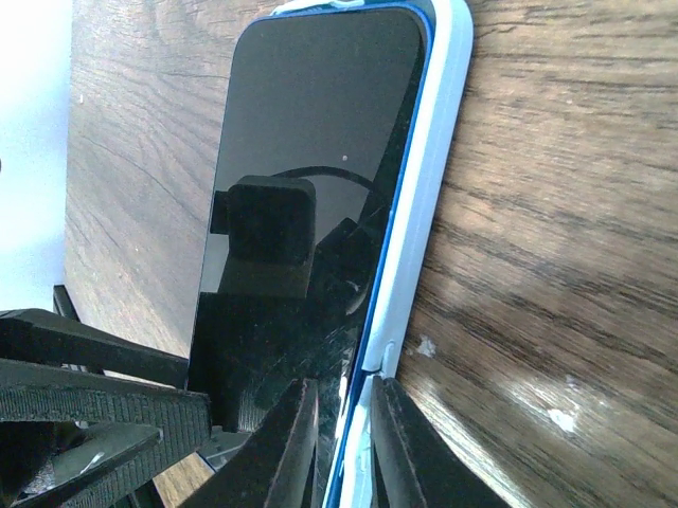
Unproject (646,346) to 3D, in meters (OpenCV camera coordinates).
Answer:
(0.053, 0.016, 0.069)

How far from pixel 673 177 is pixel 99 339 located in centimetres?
17.2

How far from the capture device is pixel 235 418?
13.1cm

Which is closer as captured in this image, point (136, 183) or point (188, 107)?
point (188, 107)

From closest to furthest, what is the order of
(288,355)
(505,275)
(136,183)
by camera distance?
(505,275) → (288,355) → (136,183)

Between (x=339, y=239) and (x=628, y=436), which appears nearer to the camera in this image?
(x=628, y=436)

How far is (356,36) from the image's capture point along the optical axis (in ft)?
0.316

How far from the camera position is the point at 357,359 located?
9.8cm

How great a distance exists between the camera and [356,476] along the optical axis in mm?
104

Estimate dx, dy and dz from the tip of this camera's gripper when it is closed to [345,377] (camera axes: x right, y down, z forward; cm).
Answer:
(0.1, -0.4, 0.5)

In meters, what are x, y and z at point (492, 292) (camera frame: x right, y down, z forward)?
(0.034, 0.008, 0.089)

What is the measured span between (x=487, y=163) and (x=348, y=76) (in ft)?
0.126

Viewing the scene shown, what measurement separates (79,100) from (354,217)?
38.3 cm

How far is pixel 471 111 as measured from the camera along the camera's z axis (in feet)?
0.299

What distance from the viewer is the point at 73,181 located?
0.402 metres

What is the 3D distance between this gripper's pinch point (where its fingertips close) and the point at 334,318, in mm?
20

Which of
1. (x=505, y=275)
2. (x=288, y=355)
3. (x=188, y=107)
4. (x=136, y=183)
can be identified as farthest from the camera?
(x=136, y=183)

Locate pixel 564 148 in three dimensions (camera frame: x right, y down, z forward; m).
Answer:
(0.043, -0.020, 0.077)

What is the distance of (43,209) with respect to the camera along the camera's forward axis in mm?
481

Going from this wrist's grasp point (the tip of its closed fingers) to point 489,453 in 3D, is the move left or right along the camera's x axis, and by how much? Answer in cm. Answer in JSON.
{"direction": "right", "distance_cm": 3.2}

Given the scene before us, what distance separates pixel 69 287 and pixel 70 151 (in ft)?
0.466

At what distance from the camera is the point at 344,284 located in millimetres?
100

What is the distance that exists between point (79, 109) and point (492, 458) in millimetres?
426

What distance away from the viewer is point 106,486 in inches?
4.72

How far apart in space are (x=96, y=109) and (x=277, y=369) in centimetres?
31.1

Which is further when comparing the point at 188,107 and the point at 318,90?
the point at 188,107

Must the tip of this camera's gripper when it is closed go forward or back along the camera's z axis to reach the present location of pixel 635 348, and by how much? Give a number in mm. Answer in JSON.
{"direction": "back", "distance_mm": 25}
